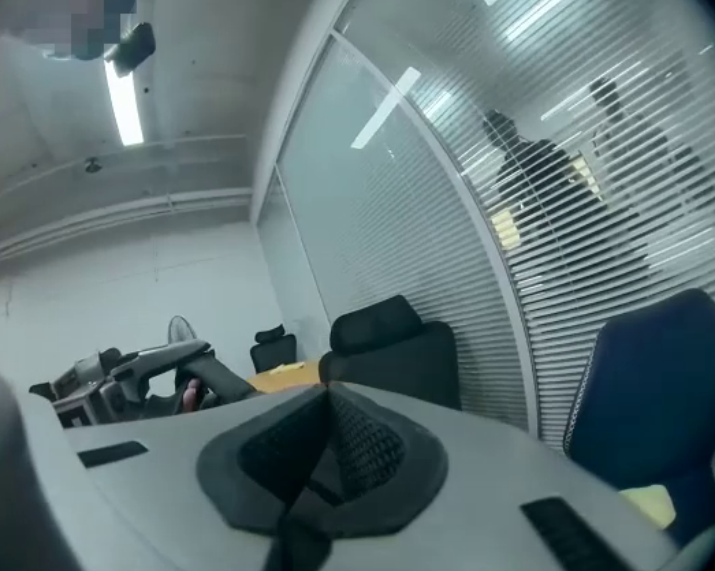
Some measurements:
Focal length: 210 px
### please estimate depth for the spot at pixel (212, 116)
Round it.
Looks like 1.62 metres.

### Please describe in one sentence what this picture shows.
The picture shows a wide-angle view of an office room with a pale device in the foreground, several dark pieces of seating, and a glass partition with blinds through which two people can be seen.

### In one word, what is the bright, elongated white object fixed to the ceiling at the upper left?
Light

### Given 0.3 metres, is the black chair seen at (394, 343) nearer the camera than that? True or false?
false

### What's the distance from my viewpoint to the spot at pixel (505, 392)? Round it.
About 0.60 metres from the camera.

